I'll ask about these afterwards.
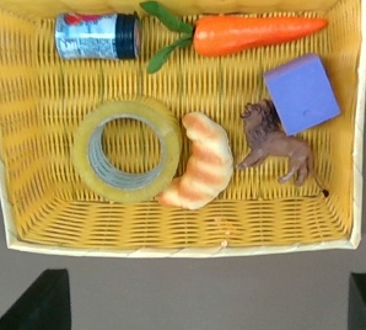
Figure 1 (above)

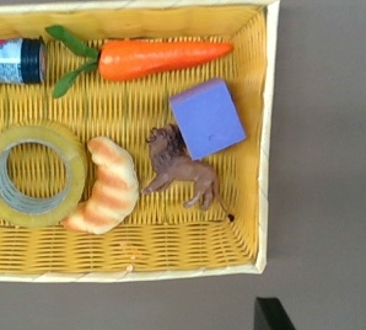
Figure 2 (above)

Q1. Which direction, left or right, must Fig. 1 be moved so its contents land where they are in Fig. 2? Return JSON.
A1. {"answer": "left"}

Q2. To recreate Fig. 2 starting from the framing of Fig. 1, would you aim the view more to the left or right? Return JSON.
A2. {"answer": "right"}

